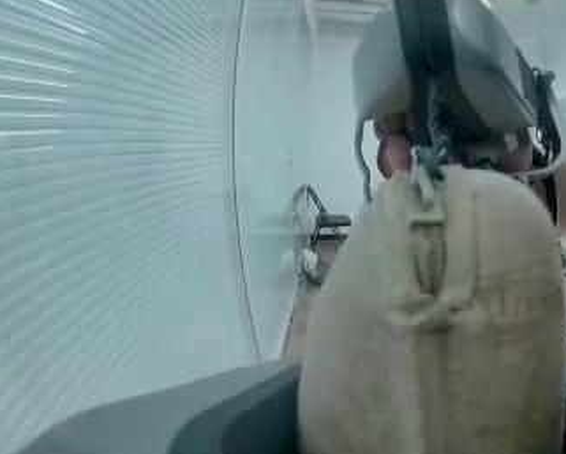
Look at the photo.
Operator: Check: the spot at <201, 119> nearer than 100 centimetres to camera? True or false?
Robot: true
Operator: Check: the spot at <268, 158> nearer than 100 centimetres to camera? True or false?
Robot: false
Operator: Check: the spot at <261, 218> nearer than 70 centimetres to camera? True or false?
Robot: false
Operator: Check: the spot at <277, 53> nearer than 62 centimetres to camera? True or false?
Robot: false
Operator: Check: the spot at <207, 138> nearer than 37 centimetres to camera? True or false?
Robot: false
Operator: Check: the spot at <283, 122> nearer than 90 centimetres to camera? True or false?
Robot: false
